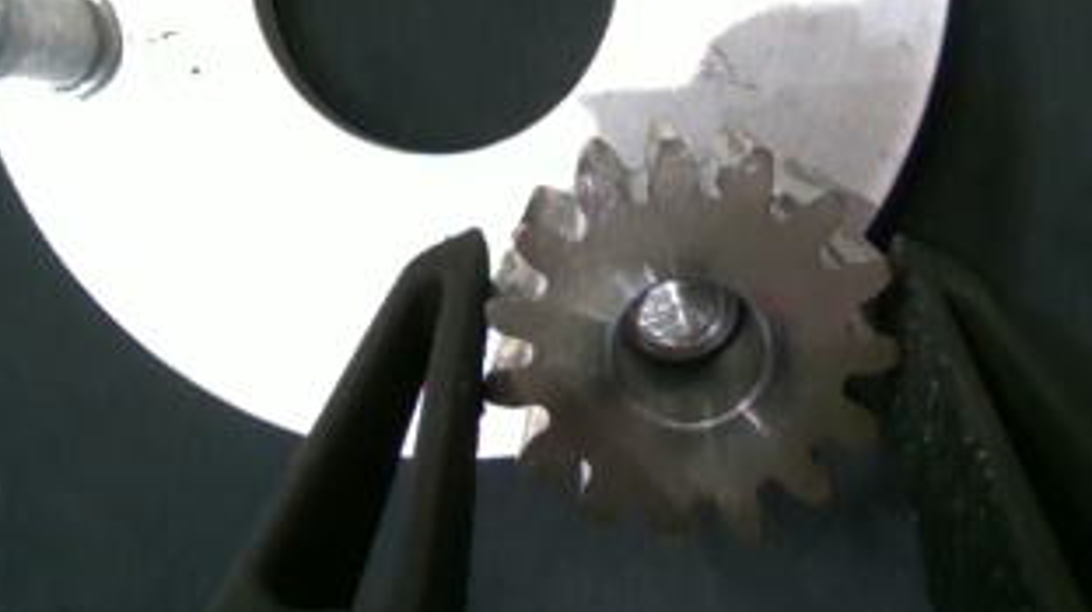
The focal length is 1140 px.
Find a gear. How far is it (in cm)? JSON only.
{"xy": [684, 281], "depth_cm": 11.8}
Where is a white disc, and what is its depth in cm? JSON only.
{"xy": [232, 222], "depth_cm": 16.1}
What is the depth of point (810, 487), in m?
0.117
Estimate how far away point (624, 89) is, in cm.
15.3
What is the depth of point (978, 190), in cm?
15.8
